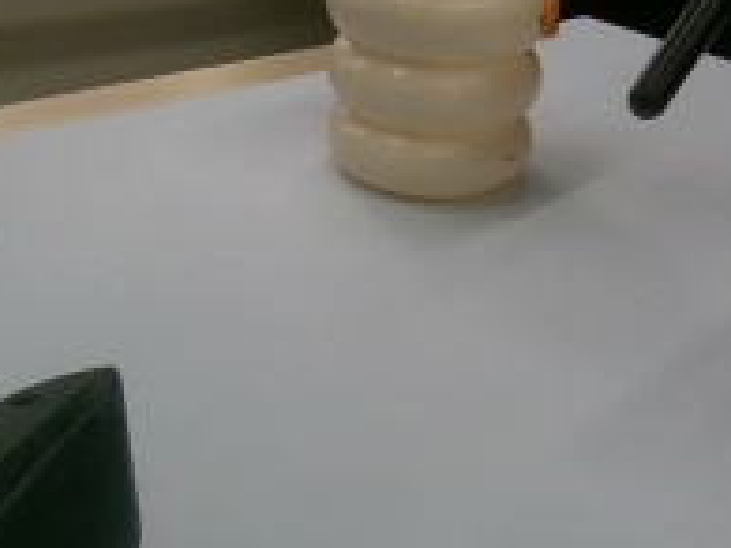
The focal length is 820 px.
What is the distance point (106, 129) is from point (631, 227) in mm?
281

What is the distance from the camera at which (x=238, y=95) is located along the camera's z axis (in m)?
0.509

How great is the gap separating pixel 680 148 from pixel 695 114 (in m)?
0.066

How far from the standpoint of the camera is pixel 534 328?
0.998 feet

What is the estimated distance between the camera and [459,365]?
284 mm

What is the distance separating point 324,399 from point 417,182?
0.488ft

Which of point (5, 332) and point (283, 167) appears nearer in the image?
point (5, 332)

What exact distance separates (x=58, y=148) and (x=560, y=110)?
0.290 m

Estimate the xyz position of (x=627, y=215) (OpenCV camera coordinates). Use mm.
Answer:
(127, -28, 388)

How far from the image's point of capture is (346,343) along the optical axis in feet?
0.960

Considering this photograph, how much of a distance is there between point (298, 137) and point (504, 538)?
0.292 m

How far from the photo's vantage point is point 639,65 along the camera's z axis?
60.2 cm

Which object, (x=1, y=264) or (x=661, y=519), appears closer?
(x=661, y=519)

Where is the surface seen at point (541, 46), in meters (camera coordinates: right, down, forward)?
(0.136, -0.172, 0.628)

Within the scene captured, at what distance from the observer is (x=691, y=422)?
259mm

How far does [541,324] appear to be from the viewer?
306 millimetres

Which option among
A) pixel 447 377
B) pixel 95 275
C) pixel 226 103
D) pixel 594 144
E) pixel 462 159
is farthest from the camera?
pixel 226 103

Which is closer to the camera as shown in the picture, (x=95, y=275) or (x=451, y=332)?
(x=451, y=332)

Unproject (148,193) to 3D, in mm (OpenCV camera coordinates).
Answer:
(-99, -36, 392)

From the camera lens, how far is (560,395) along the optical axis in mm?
269

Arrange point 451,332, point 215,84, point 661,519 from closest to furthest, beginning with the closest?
point 661,519 → point 451,332 → point 215,84

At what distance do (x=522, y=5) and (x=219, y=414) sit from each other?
0.219 meters

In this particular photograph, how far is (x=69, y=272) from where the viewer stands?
33.0 centimetres
